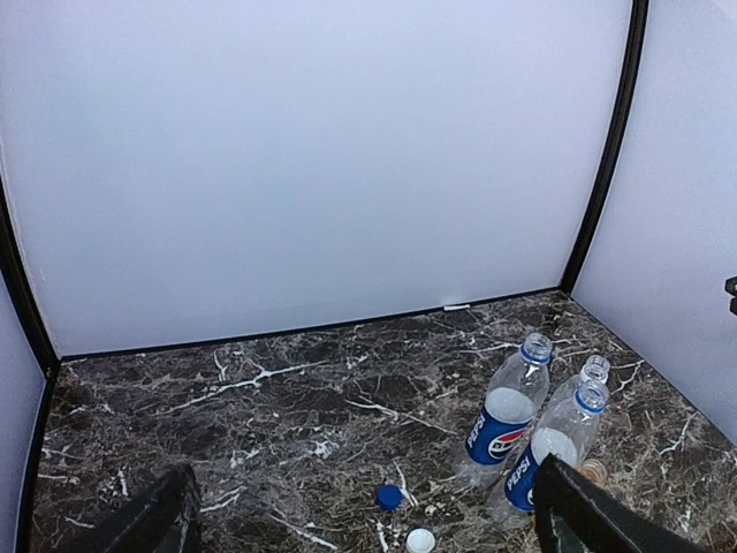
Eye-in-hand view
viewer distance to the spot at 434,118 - 61 centimeters
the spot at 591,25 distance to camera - 61 centimeters
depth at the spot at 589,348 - 72 centimeters
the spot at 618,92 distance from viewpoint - 72 centimeters
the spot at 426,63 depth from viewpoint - 56 centimeters
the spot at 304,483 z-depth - 44 centimeters
